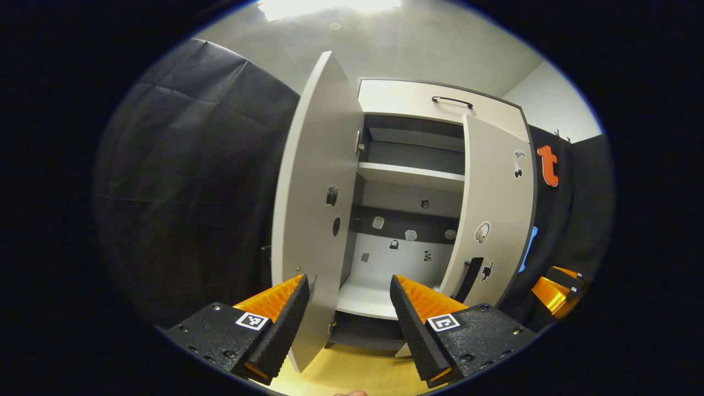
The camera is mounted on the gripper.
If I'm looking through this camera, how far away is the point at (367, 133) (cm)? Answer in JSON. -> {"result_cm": 54.6}
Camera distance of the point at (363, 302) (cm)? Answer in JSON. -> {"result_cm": 45.2}
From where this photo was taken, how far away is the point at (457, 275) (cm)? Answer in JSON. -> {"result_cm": 30.1}
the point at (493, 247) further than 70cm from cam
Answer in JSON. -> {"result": false}
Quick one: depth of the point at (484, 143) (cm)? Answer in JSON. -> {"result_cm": 29.4}
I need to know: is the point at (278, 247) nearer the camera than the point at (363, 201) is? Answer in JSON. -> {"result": true}
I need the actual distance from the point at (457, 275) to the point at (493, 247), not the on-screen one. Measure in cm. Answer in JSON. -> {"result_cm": 11.6}
